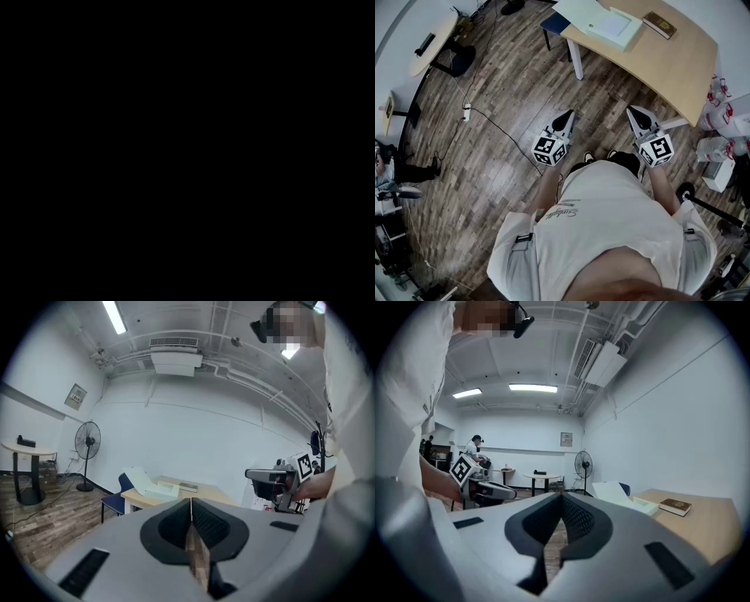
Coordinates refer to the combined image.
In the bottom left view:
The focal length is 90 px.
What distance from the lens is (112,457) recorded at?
1.52 metres

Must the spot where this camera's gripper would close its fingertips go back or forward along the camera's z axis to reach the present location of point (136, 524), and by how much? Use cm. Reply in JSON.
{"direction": "back", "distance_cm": 5.7}

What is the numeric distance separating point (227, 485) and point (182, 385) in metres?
2.30

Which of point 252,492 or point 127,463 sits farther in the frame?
point 127,463

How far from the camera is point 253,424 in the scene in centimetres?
163.3

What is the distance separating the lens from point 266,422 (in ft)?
5.39

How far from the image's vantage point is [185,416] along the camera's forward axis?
1630mm

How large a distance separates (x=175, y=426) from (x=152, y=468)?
86.8 cm

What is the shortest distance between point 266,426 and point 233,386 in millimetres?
1240

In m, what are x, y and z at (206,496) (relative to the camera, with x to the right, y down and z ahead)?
(0.191, 0.464, 0.857)

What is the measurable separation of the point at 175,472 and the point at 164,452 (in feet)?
1.32

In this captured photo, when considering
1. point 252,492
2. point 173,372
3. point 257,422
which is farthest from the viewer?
point 257,422

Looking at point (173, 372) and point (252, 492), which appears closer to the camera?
point (252, 492)

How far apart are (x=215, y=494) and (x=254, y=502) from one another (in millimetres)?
888

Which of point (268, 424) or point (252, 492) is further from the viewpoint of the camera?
point (268, 424)

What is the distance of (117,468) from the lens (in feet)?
4.93

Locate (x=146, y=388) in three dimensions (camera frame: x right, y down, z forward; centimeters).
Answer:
(-100.0, -149.4, 169.7)

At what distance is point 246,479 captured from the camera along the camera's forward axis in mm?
1508

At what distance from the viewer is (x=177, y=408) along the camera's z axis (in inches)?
64.82

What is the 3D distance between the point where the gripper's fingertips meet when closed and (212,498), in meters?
0.89

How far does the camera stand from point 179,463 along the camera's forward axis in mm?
1531

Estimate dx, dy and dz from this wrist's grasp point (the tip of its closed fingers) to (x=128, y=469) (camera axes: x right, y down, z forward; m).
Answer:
(-0.531, 0.094, 0.575)

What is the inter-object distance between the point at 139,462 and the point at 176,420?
1.05 metres

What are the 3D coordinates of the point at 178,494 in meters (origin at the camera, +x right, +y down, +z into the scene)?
(-0.095, 0.408, 0.807)

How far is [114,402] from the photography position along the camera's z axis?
1660 millimetres

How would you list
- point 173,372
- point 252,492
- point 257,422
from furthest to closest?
point 257,422 > point 173,372 > point 252,492

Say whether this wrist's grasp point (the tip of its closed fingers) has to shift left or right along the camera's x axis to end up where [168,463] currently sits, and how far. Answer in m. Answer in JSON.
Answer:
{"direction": "left", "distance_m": 0.367}
